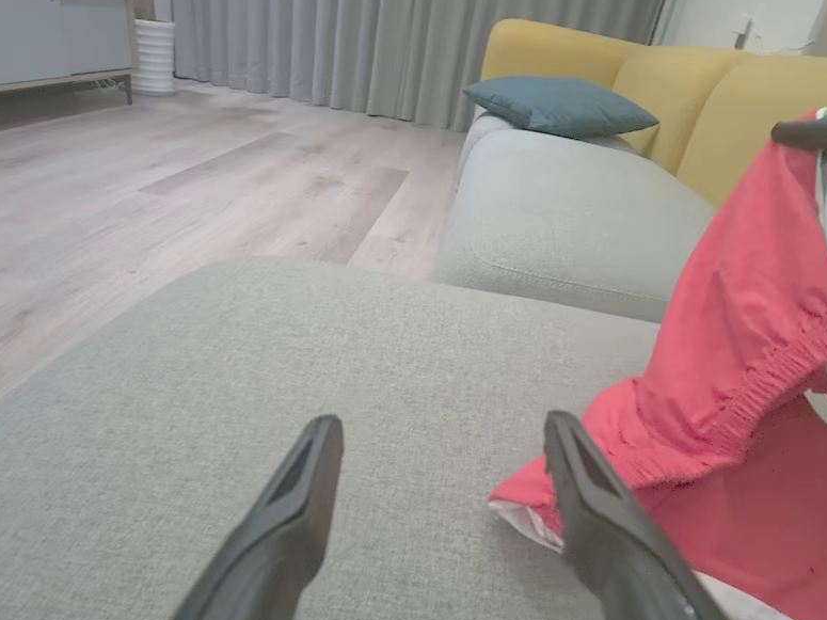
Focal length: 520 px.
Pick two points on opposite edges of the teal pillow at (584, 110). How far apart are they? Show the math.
Physical size: about 63.9 cm
Edge pixels: (467, 87), (655, 124)
Size in the image = sqrt((655 - 467)^2 + (124 - 87)^2) = 192 px
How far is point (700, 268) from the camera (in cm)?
27.6
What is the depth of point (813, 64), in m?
1.05
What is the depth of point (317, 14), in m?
3.21
